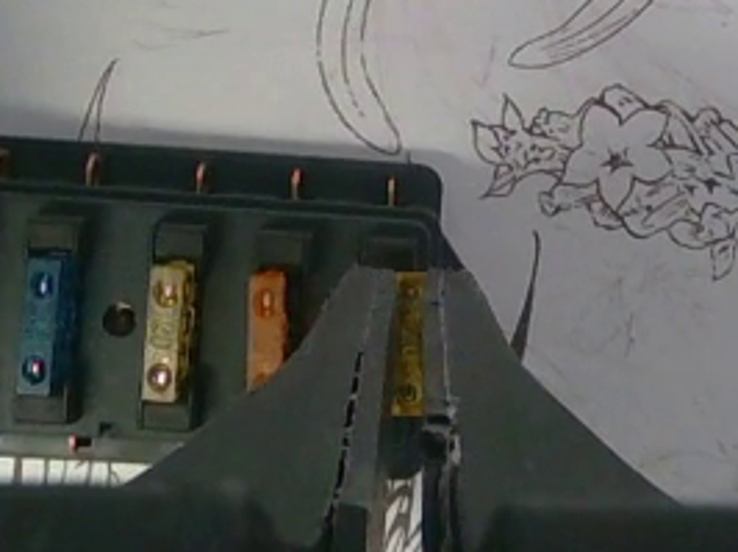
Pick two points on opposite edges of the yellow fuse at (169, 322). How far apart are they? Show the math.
Actual size ≈ 2.0 cm
Edges: (165, 403), (173, 262)
Size in the image = √((173 − 165)² + (403 − 262)²) = 141 px
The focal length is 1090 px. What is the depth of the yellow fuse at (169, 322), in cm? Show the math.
Depth = focal length × actual size ÷ size in the image = 1090 × 2.0 ÷ 141 = 15.5 cm
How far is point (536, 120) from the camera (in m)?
0.190
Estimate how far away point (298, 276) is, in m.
0.159
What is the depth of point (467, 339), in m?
0.113
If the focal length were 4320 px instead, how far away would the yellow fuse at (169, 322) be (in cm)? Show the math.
Depth = focal length × actual size ÷ size in the image = 4320 × 2.0 ÷ 141 = 61.3 cm
